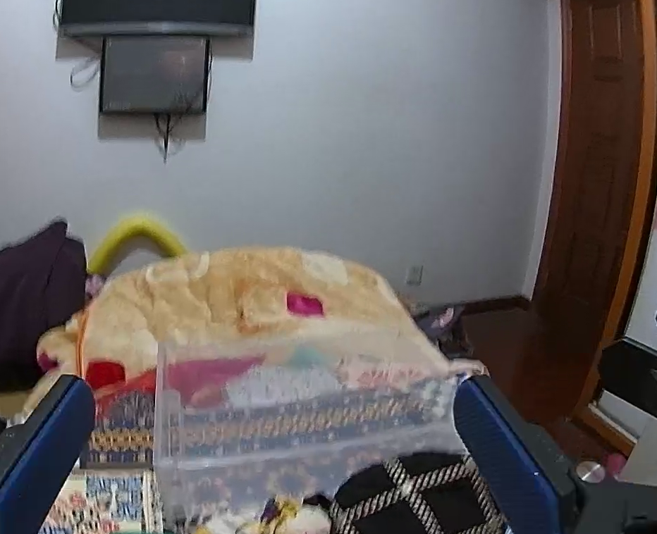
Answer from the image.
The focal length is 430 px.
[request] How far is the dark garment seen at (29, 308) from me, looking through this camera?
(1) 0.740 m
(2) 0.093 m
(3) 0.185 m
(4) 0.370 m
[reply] (1) 0.740 m
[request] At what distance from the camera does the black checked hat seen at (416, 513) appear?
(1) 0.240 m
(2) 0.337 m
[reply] (1) 0.240 m
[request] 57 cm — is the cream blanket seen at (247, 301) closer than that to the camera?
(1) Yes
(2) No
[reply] (2) No
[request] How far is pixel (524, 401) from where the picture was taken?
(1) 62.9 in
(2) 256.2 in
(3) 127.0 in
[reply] (1) 62.9 in
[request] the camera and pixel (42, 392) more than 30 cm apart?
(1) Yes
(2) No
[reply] (1) Yes
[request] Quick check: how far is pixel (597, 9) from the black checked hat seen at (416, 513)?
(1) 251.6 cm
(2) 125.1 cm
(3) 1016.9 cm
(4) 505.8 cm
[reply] (1) 251.6 cm
